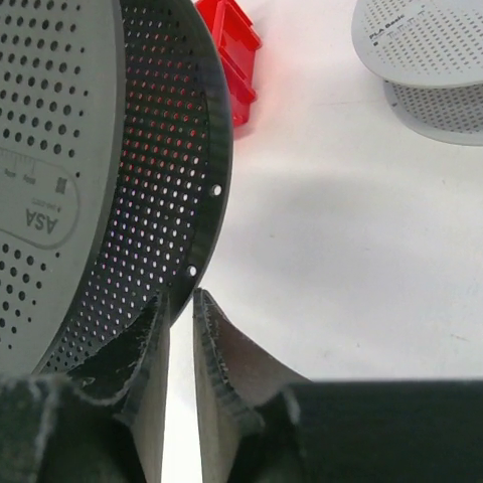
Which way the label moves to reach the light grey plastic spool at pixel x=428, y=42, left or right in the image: right.
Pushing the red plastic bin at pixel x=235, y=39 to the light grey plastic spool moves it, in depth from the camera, closer
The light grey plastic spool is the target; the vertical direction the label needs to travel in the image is up.
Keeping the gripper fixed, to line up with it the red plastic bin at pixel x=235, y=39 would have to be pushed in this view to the left.
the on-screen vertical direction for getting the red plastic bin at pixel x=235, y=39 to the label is down
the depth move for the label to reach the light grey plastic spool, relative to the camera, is farther
